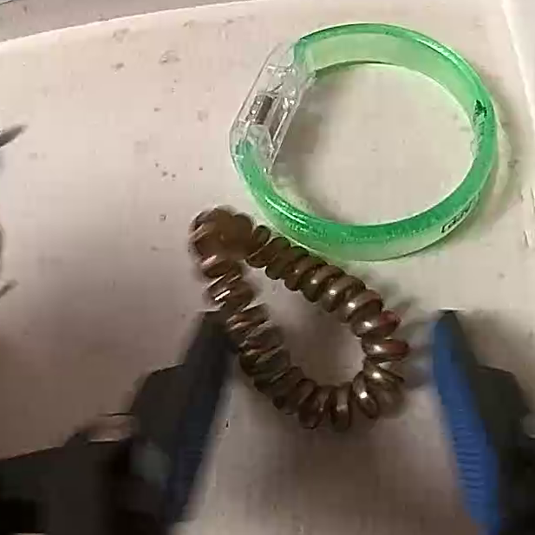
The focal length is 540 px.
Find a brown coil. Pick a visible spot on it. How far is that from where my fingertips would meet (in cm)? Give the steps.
Where the fingertips would meet: pixel (330, 339), depth ≈ 12.9 cm
Brown coil: pixel (227, 240), depth ≈ 13.7 cm
Ahead = object depth - fingertip depth = 13.7 - 12.9 = 0.8 cm
Right of the fingertips ≈ -2.7 cm
Down from the fingertips ≈ -2.4 cm
Total distance = √(ahead² + right² + down²) = √(0.8² + (-2.7)² + (-2.4)²) = 3.7 cm
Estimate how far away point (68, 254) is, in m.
0.151
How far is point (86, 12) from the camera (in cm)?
19.9
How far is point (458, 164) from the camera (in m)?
0.151
